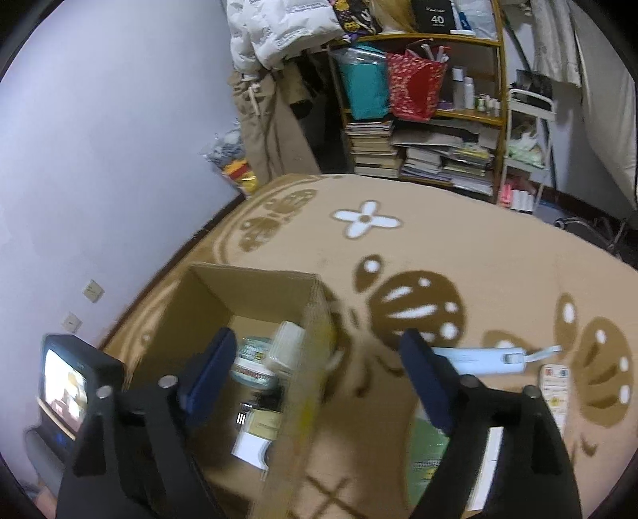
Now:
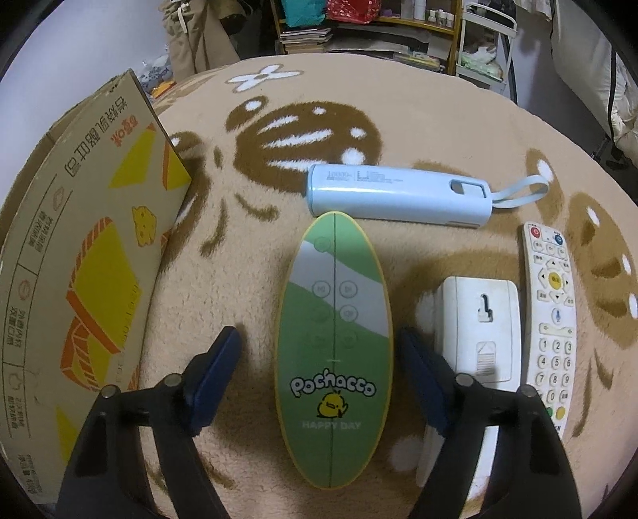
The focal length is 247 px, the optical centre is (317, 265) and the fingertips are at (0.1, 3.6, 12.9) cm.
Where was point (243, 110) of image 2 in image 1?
[365, 270]
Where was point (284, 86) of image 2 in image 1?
[391, 241]
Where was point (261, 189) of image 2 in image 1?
[393, 353]
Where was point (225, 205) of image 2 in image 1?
[368, 362]
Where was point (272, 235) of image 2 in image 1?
[403, 387]
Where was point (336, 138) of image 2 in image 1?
[438, 313]
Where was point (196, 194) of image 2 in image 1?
[343, 349]
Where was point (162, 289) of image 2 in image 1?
[328, 415]
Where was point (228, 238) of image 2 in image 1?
[375, 387]
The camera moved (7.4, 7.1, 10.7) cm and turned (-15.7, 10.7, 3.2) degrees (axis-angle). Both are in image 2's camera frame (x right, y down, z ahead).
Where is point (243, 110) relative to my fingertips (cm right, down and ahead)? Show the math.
Same point in image 1: (365, 270)
Lens distortion: too large to triangulate
Depth ≈ 20.2 cm
Right of the camera ≈ -7.3 cm
Down from the camera ≈ -15.4 cm
From the fingertips = (right, down, depth) - fingertips = (-7.3, -15.4, 20.2) - (0.1, 3.6, 12.9) = (-7.4, -19.0, 7.3) cm
Is that point where the fingertips would close? no
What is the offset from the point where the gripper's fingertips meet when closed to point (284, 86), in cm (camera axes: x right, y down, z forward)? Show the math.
Same point in image 1: (391, 241)
Lens distortion: too large to triangulate
Depth ≈ 22.0 cm
Right of the camera ≈ -3.7 cm
Down from the camera ≈ -20.0 cm
From the fingertips = (right, down, depth) - fingertips = (-3.7, -20.0, 22.0) - (0.1, 3.6, 12.9) = (-3.8, -23.6, 9.1) cm
Is that point where the fingertips would close? no
